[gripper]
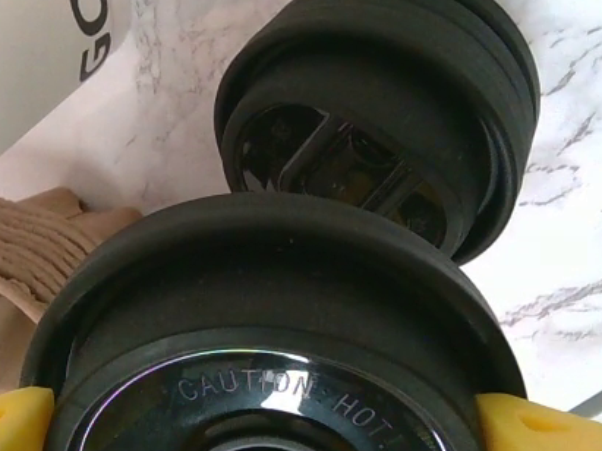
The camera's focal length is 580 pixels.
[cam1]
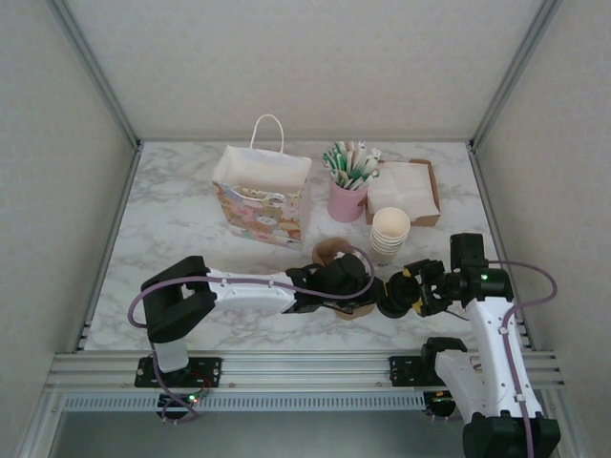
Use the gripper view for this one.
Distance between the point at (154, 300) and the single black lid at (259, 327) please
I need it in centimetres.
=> 1.8
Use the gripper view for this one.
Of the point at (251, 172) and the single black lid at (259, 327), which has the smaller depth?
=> single black lid at (259, 327)
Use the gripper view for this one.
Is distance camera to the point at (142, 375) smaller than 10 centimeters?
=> Yes
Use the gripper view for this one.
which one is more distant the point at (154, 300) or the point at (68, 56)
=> point at (68, 56)
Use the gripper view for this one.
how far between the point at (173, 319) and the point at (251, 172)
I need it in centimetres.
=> 9.1
